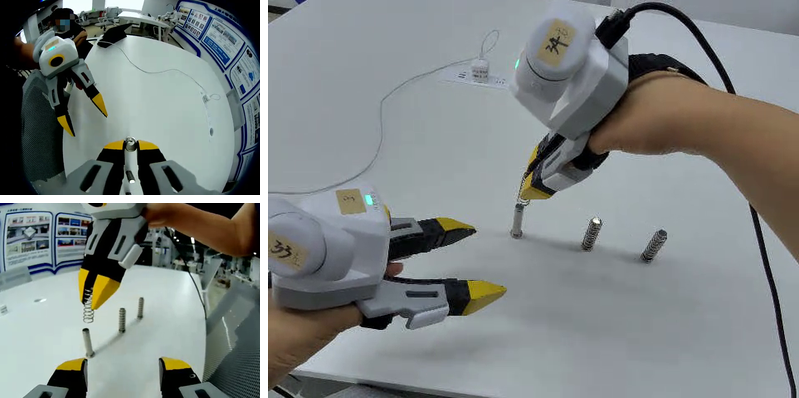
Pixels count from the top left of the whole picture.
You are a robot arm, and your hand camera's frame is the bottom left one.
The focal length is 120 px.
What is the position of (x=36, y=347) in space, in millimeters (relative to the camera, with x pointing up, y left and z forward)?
(-99, 196, 188)

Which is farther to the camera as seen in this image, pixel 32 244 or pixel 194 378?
pixel 32 244

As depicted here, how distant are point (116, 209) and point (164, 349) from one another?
0.25m

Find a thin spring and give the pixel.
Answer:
(88, 310)

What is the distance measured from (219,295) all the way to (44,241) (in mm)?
4409

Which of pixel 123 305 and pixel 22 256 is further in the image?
pixel 22 256

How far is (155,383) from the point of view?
0.15 m

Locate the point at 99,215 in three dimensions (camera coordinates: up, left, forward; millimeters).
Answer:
(115, 38, 132)

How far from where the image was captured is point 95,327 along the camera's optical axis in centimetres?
28.3

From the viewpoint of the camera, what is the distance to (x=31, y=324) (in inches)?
10.01

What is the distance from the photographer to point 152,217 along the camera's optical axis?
0.14 meters

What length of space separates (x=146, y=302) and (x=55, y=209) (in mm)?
2412

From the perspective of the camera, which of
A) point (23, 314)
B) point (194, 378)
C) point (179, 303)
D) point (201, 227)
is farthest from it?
point (179, 303)

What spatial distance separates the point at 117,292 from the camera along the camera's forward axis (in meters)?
0.54

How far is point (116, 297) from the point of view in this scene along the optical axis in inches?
18.70

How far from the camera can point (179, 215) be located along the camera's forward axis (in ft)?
0.50

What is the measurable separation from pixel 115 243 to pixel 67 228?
247.1 centimetres

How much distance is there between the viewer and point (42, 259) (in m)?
1.64
